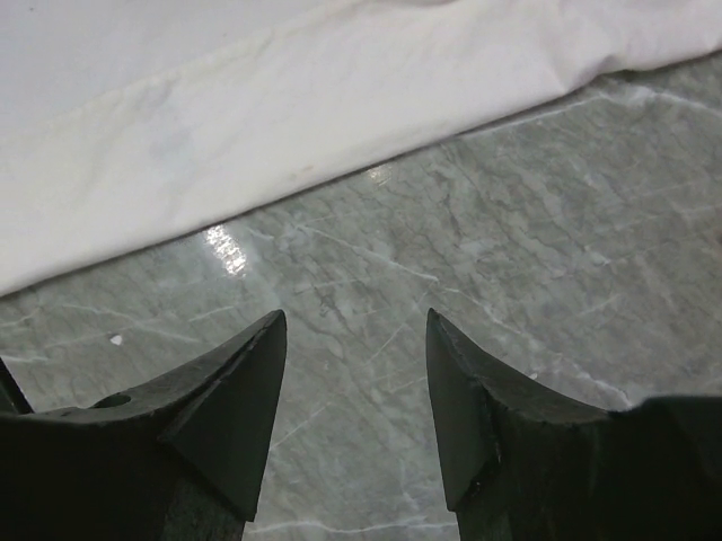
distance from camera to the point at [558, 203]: 27 cm
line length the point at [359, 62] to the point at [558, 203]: 15 cm
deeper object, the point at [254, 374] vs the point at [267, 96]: the point at [267, 96]
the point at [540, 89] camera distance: 27 cm
